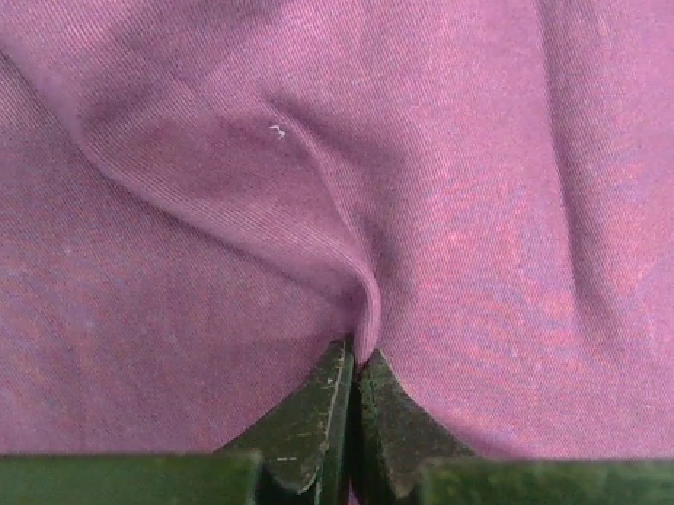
<question>Determine whether point <112, 492> or point <42, 217> is closer to the camera.</question>
<answer>I'd say point <112, 492>.</answer>
<question>I want to know how far point <9, 271> is from the camera. Report lengths in mm. No need to be exact.</question>
<answer>I'd estimate 137 mm.</answer>
<question>the depth at point <127, 301>? Report lengths in mm. No need to be exact.</question>
<answer>Approximately 138 mm.</answer>
